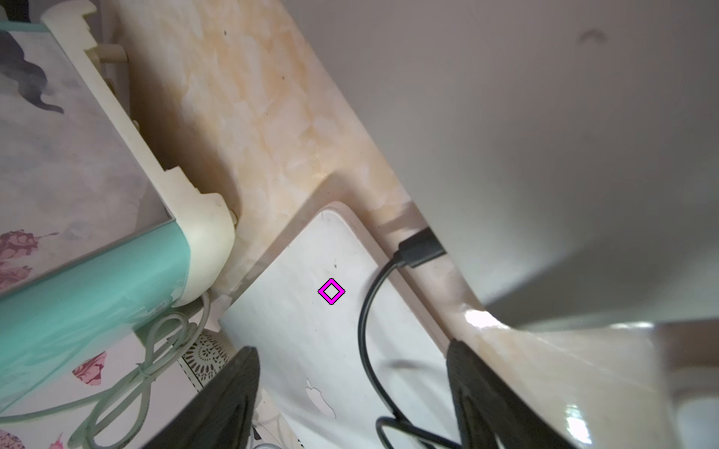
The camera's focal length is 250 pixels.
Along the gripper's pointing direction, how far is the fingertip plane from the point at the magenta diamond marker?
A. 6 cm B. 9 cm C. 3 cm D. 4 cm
D.
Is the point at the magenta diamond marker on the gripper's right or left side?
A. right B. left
B.
